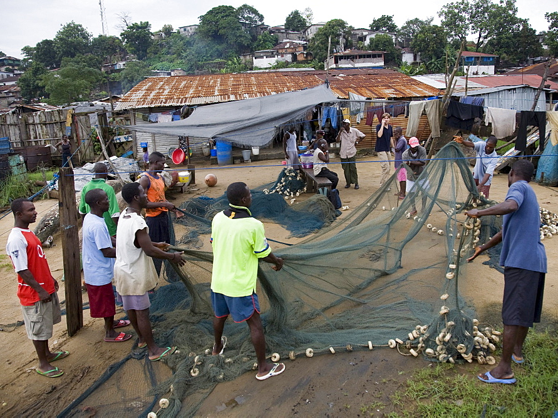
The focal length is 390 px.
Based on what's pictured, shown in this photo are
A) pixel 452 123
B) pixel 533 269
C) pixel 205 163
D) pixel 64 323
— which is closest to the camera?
pixel 533 269

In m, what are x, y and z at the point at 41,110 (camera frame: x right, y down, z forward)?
(-10.91, -4.53, 17.93)

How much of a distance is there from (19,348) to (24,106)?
18.3 m

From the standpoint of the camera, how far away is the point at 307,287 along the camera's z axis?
3464 mm

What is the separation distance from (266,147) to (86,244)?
1160 cm

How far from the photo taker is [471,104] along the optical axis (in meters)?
9.86

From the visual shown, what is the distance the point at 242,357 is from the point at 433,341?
1.51m

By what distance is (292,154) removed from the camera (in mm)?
8867

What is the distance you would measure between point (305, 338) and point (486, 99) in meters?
15.3

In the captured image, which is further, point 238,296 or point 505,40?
point 505,40

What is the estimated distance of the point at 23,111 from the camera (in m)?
18.4

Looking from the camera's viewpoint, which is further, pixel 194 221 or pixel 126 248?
pixel 194 221

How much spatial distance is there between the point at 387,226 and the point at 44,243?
18.6 ft

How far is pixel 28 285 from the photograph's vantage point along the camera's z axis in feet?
9.93

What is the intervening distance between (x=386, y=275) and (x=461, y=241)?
107 cm

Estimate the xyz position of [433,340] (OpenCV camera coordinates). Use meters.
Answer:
(1.23, 1.04, 3.09)

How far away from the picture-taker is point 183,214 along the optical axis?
471 centimetres

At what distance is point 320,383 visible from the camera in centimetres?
283

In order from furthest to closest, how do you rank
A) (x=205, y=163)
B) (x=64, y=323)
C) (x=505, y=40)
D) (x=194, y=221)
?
(x=505, y=40)
(x=205, y=163)
(x=194, y=221)
(x=64, y=323)

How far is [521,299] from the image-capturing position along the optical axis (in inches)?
105

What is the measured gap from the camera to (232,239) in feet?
8.79

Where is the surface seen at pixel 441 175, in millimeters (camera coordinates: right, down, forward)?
(1826, -377, 4378)

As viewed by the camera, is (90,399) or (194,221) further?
(194,221)
